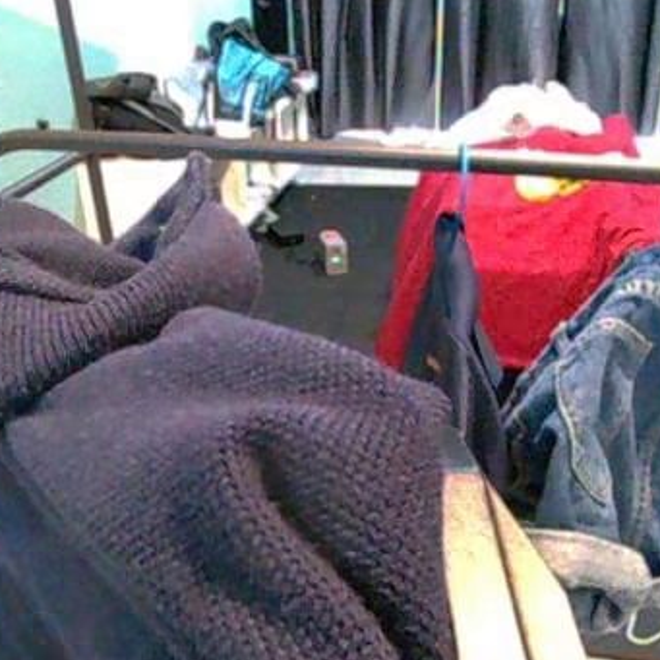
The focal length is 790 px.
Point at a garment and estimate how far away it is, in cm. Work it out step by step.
Location: (641, 490)
Endpoints: (619, 272), (650, 605)
Size in pixels = √((650 - 619)² + (605 - 272)²) = 334 px
Physical size ≈ 23.4 cm
Distance from the camera = focal length · physical size / size in pixels = 790 · 23.4 / 334 = 55.3 cm
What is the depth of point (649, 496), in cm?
57.2
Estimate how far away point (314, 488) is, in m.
0.064
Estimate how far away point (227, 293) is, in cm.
10.7
